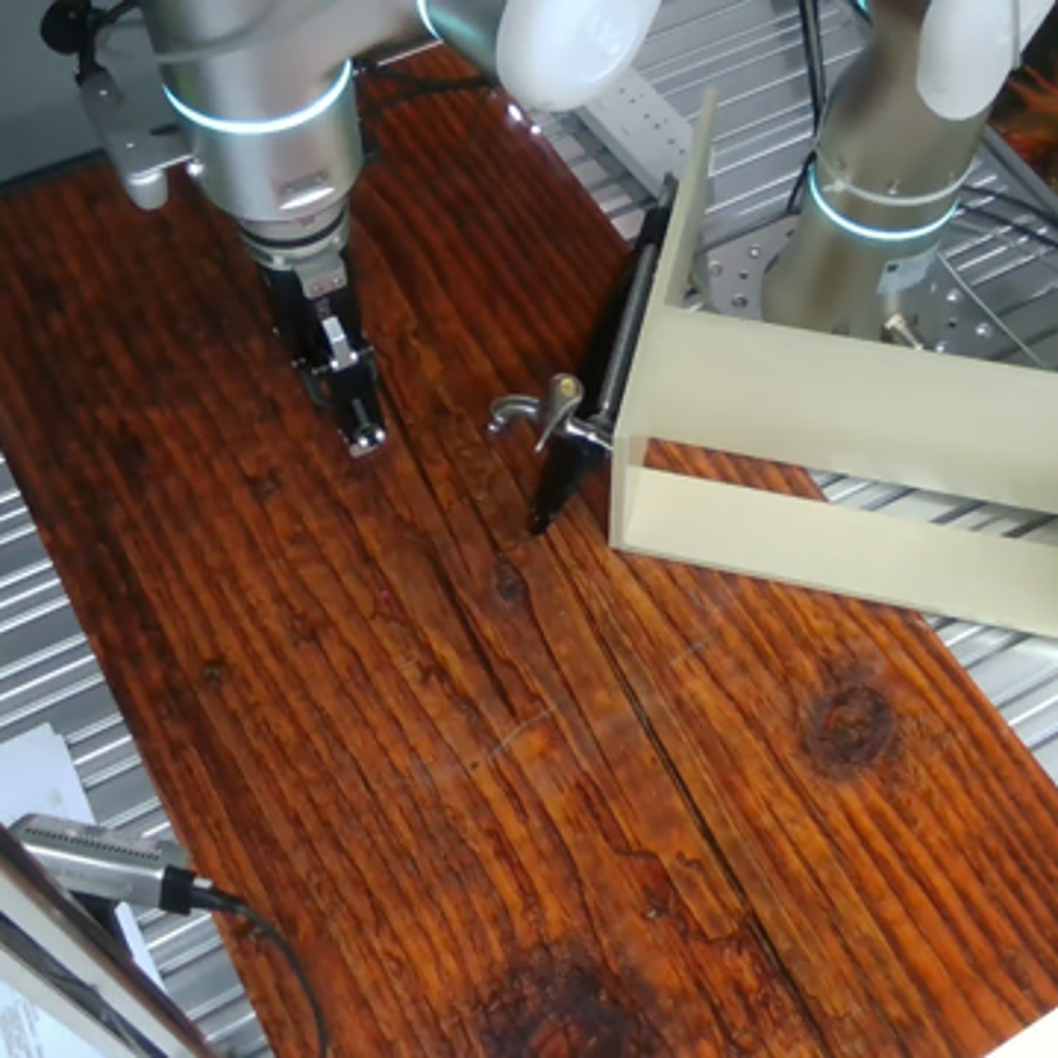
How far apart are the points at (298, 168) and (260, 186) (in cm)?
2.4
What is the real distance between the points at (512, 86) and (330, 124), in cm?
12.0
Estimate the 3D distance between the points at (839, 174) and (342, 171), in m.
0.47
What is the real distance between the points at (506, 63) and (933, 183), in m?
0.52
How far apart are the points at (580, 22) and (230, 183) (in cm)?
22.3
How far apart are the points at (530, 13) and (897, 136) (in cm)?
47.4
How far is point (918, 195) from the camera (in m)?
1.07
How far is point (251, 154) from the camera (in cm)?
72.4
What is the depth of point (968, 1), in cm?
89.4
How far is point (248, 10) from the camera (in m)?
0.64
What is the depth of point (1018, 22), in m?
0.94
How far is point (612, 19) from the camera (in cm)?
65.8
